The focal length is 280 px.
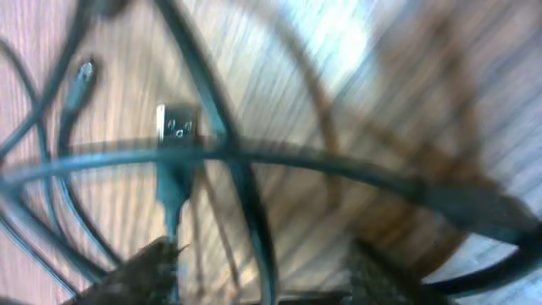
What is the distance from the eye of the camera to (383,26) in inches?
2.77

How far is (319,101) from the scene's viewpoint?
0.084 m

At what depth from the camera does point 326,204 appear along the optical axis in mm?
94

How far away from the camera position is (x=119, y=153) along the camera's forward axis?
134mm

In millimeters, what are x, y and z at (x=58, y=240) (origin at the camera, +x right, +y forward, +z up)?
(-156, 202, -66)

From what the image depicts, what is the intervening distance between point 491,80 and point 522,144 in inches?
0.69

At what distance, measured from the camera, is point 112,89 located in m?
0.122

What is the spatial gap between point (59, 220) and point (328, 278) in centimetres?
18.9

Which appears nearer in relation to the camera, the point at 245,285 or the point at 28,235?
the point at 245,285

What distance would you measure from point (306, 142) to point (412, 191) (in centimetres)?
3.5

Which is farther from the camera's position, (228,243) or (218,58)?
(228,243)

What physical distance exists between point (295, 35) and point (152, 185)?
0.311 ft

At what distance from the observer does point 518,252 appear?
73mm

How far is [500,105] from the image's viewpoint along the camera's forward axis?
6.5 cm

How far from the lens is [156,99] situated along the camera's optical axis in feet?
0.365

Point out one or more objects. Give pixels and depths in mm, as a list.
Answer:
- plug [177, 128]: 110 mm

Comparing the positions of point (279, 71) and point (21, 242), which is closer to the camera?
point (279, 71)

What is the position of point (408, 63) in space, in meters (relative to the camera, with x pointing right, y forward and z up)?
(0.036, 0.071, 0.023)
